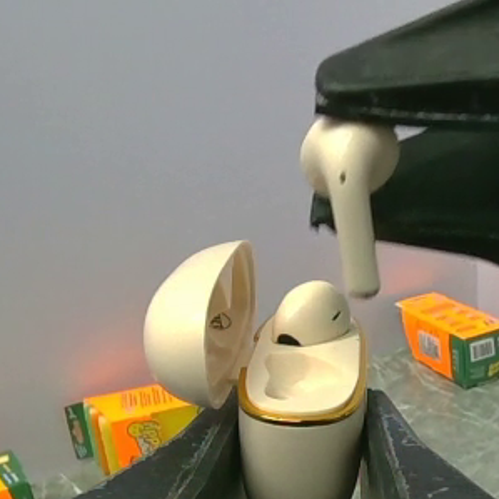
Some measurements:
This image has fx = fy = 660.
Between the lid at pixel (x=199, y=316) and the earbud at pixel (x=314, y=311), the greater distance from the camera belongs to the earbud.
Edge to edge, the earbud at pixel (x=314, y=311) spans 0.015 metres.
